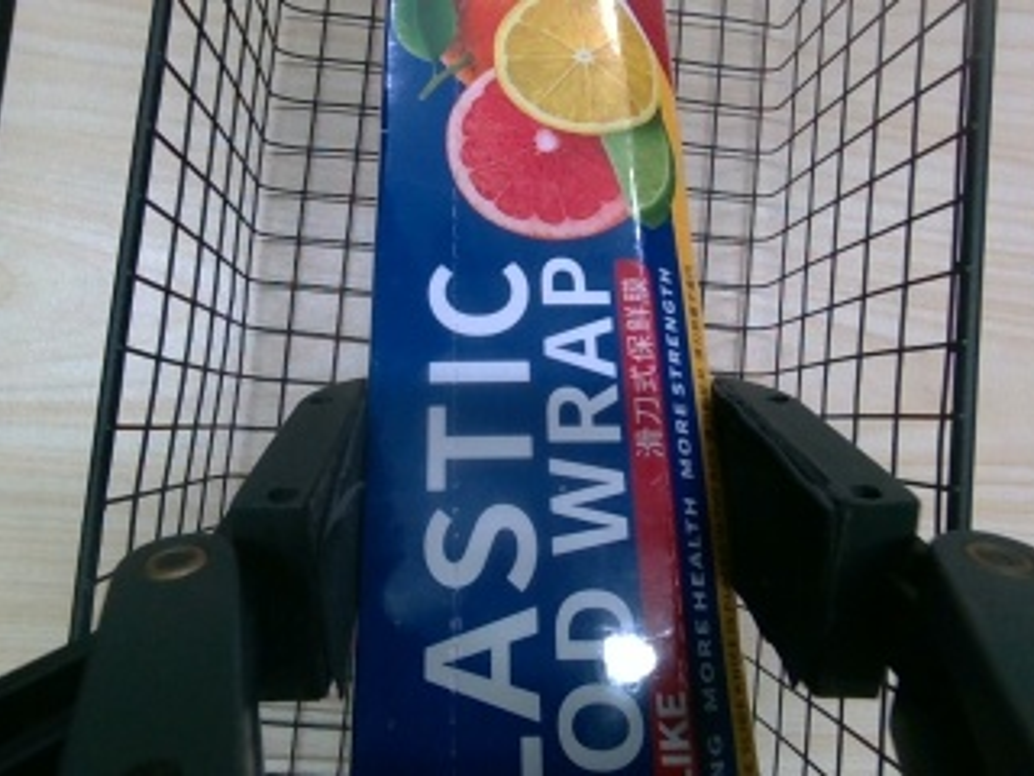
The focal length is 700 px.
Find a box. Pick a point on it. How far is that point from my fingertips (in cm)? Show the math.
Where the fingertips would meet: pixel (535, 435), depth ≈ 11.4 cm
Box: pixel (547, 654), depth ≈ 7.1 cm
Forward = object depth - fingertip depth = 7.1 - 11.4 = -4.3 cm
Right of the fingertips ≈ -0.2 cm
Down from the fingertips ≈ 2.0 cm
Straight-line distance = √(forward² + right² + down²) = √((-4.3)² + (-0.2)² + 2.0²) = 4.7 cm
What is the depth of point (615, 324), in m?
0.084
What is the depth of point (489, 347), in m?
0.083
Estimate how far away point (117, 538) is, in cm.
19.1
